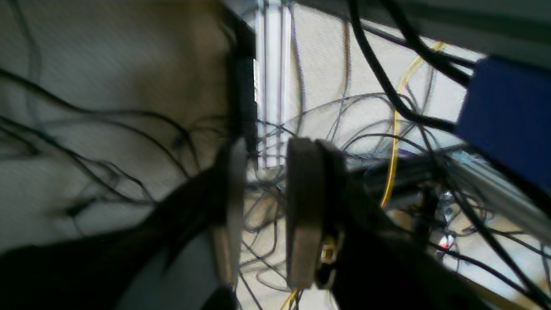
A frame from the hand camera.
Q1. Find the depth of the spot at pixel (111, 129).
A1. 68.1 cm.

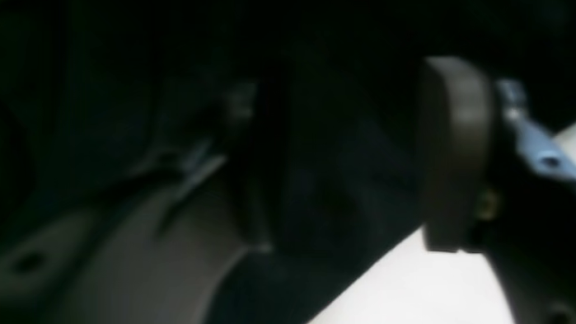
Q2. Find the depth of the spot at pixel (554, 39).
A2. 16.4 cm.

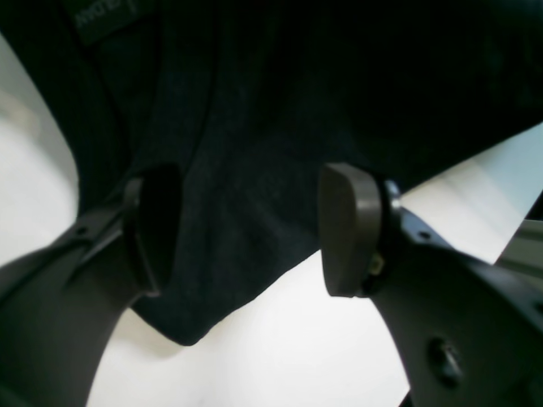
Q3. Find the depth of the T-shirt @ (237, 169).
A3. 20.0 cm.

